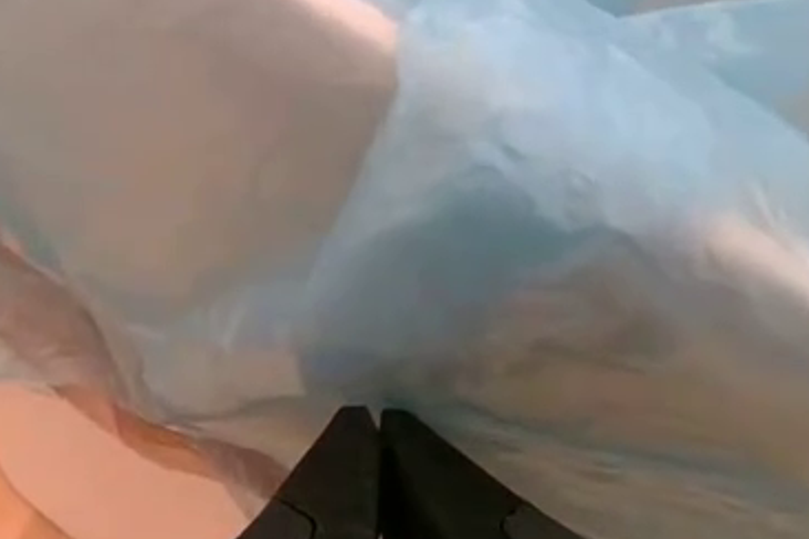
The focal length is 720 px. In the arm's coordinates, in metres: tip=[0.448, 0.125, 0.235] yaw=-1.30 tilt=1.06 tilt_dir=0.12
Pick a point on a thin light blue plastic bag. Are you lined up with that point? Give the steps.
Thin light blue plastic bag: pixel (555, 250)
Going straight down, the gripper lands at: (383, 448)
Offset right in the picture ≈ 0.007 m
Offset up in the picture ≈ 0.004 m
Picture right, in the arm's axes = (cos(yaw), sin(yaw)) = (cos(-1.30), sin(-1.30)) = (0.267, -0.964)
Picture up, in the arm's axes = (-sin(yaw), cos(yaw)) = (0.964, 0.267)
Move = offset right × picture right + offset up × picture up = 0.007 × (0.267, -0.964) + 0.004 × (0.964, 0.267) = (0.006, -0.006) m
New position = tip + move = (0.448, 0.125) + (0.006, -0.006) = (0.454, 0.119) m
Length of the move = √(0.006² + (-0.006)²) = 0.008 m
Lined up (within 0.02 m)? 0.008 < 0.02, so yes
